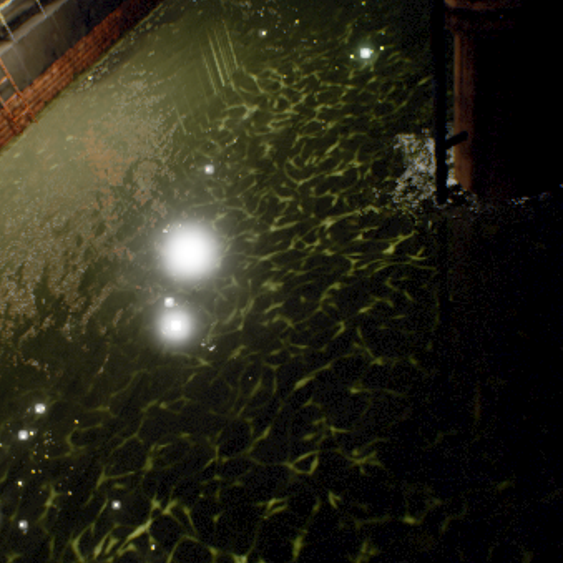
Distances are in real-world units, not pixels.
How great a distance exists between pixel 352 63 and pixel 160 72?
22.0ft

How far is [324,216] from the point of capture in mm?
12517

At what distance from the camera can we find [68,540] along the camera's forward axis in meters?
7.82

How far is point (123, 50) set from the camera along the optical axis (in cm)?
1136

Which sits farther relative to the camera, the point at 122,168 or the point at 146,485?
the point at 122,168

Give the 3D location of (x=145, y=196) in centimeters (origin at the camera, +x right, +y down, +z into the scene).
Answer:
(-342, -207, 1296)

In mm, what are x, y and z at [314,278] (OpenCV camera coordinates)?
(595, -39, 10879)

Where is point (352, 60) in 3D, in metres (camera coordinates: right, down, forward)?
(2.07, -6.81, 17.58)

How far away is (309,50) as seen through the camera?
18595 millimetres

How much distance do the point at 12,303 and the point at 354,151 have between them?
350 inches

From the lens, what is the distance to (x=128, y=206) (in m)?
12.7

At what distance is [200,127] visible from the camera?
1496 cm

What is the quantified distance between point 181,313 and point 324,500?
5.01 meters

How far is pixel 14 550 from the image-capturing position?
7736 mm

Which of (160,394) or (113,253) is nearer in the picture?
(160,394)

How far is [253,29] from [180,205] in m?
10.3

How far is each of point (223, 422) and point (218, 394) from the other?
0.63m

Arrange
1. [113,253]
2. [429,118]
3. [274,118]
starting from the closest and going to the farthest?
[113,253] < [429,118] < [274,118]

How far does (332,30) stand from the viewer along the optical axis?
1885 cm

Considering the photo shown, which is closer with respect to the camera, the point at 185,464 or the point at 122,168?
the point at 185,464

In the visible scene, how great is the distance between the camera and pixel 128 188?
12652 millimetres

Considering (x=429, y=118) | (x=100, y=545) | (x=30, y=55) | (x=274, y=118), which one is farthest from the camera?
(x=274, y=118)

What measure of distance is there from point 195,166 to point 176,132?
109cm
